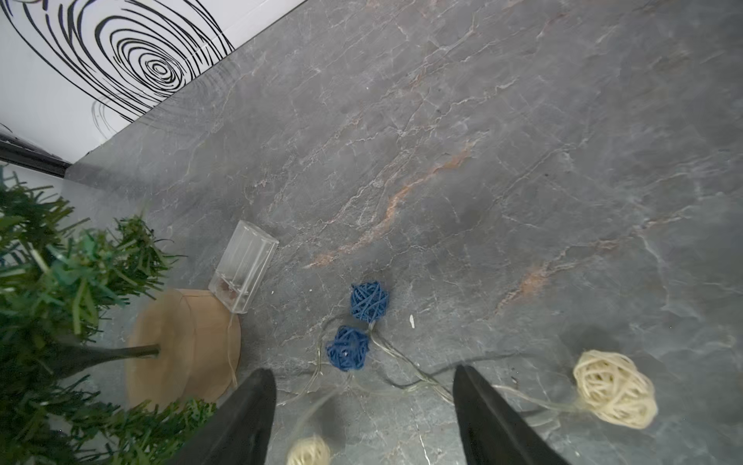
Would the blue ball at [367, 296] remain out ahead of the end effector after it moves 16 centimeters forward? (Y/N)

N.

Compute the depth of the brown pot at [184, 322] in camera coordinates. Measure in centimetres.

About 24 centimeters.

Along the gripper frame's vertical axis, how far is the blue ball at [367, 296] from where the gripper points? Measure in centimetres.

The gripper should go 4 centimeters down.

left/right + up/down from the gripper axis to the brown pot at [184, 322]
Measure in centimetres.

Move the gripper 16 centimeters left and 9 centimeters down.

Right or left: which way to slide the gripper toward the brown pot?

I'd say left.

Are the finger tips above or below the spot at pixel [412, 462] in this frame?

In the frame, the finger tips are above the spot at pixel [412, 462].

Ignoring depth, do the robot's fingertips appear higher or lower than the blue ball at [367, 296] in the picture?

In the picture, the robot's fingertips appear lower than the blue ball at [367, 296].

